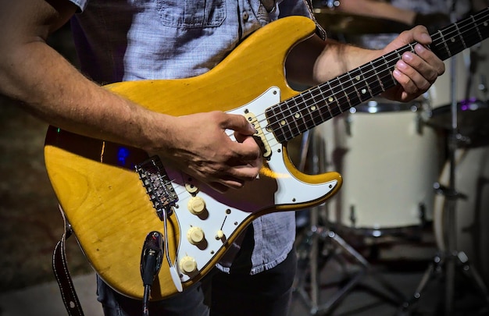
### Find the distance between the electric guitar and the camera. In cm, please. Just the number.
132

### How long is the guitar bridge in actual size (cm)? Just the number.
9

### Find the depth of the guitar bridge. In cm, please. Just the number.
130

